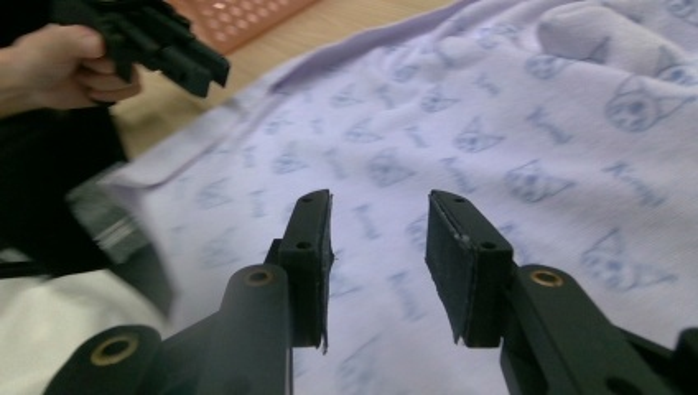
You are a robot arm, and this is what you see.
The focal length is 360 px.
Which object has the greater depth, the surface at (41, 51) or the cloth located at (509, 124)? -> The surface at (41, 51).
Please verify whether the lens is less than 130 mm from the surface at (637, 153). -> Nope.
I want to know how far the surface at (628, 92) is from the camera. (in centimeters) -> 21.5 cm.
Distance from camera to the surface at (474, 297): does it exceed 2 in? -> Yep.
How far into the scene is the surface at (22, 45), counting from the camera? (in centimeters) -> 29.2 cm.
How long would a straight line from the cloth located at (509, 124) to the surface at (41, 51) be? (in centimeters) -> 36.1 cm.
